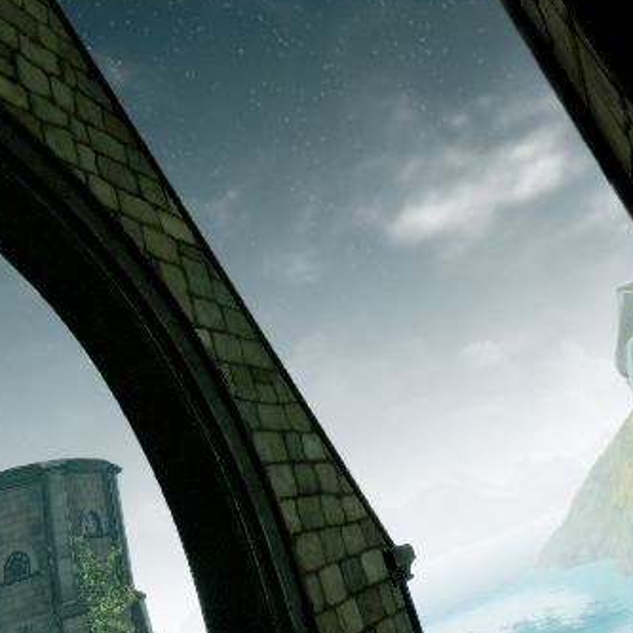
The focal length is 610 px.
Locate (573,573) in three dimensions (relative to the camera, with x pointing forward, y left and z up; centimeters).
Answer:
(5800, -2507, -2458)

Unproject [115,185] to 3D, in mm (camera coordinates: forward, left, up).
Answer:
(5204, 1635, 1113)

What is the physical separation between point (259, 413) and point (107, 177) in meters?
2.36

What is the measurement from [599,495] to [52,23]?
7030 cm

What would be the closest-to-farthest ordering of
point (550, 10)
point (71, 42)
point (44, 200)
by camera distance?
1. point (550, 10)
2. point (44, 200)
3. point (71, 42)

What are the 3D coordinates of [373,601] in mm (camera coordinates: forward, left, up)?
(5722, -562, -2585)

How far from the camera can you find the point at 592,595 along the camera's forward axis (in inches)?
2104

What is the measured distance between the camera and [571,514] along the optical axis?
69430 millimetres

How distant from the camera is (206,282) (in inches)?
226

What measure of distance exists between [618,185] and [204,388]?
152 inches

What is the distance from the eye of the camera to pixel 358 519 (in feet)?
20.2

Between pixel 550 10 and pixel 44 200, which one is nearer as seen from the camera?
pixel 550 10

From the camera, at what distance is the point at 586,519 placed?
211 feet

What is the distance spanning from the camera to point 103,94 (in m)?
5.68

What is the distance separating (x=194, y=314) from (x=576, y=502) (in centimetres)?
7358

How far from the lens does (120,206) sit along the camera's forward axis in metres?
5.13

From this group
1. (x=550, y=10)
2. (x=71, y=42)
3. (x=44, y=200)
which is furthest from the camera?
(x=71, y=42)

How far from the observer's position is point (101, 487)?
28938mm

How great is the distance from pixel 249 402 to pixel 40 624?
2339cm

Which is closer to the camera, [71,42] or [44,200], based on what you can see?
[44,200]

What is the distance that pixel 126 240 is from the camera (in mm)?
5037

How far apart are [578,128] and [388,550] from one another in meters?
5.25
